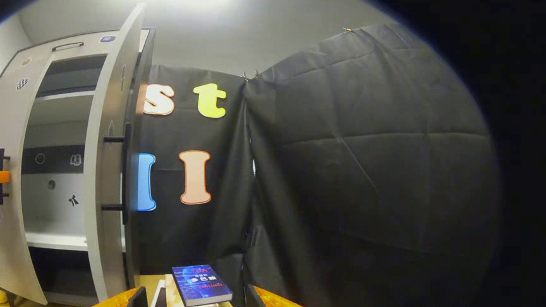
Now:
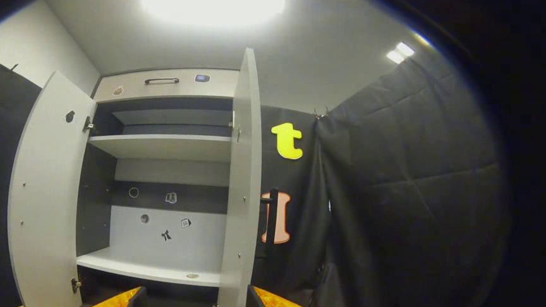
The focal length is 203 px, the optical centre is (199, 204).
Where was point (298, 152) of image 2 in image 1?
[221, 111]
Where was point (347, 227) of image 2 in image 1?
[273, 187]
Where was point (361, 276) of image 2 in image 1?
[292, 239]
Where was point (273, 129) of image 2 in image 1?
[195, 89]
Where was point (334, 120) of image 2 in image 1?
[262, 82]
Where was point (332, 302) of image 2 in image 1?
[264, 267]
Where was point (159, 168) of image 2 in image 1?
[64, 131]
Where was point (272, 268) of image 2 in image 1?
[193, 231]
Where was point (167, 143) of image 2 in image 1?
[63, 103]
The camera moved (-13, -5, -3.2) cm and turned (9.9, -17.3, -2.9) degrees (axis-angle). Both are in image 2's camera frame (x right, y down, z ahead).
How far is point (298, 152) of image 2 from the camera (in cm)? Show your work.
In image 1: (221, 111)
Lens distortion: too large to triangulate
Depth by eye ≈ 112.5 cm
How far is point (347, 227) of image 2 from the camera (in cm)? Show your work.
In image 1: (273, 187)
Lens distortion: too large to triangulate
Depth by eye ≈ 83.9 cm
